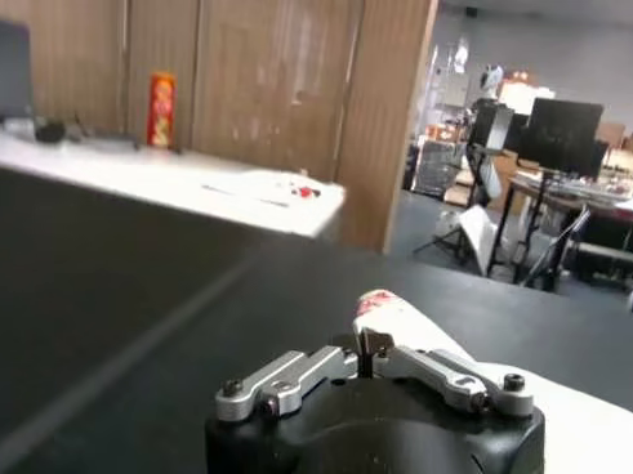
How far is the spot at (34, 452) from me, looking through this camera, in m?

0.22 meters.

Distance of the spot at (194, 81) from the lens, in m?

1.40 meters.

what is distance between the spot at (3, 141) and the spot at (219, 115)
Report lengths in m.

0.61 meters.

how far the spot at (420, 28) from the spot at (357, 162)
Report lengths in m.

0.44 meters.

